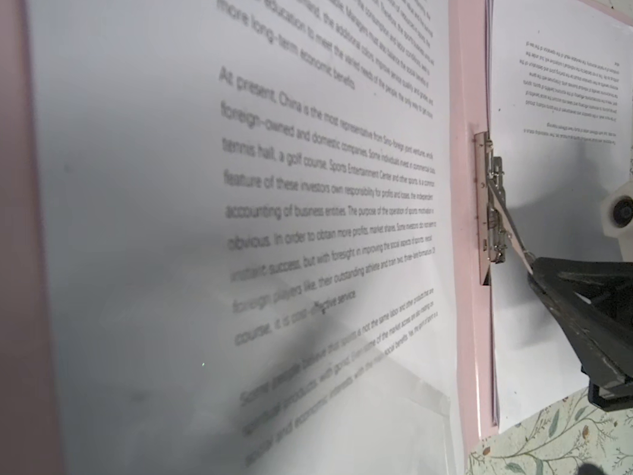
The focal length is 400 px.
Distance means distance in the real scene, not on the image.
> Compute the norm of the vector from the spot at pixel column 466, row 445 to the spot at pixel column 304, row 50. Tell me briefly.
It comes to 0.253 meters.
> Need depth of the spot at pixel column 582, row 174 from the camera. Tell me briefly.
0.313 meters, roughly.
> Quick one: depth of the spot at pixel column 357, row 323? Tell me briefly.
Depth: 0.137 meters.
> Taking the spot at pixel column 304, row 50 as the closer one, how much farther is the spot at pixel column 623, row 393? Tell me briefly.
My estimate is 0.105 meters.
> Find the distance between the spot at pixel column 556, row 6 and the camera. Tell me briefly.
I'd estimate 0.292 meters.
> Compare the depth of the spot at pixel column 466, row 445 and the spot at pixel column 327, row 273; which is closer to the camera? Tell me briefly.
Pretty sure it's the spot at pixel column 327, row 273.
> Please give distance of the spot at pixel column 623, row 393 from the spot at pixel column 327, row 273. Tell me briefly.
About 0.217 meters.
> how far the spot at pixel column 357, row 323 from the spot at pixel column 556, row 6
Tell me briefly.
Roughly 0.300 meters in a straight line.
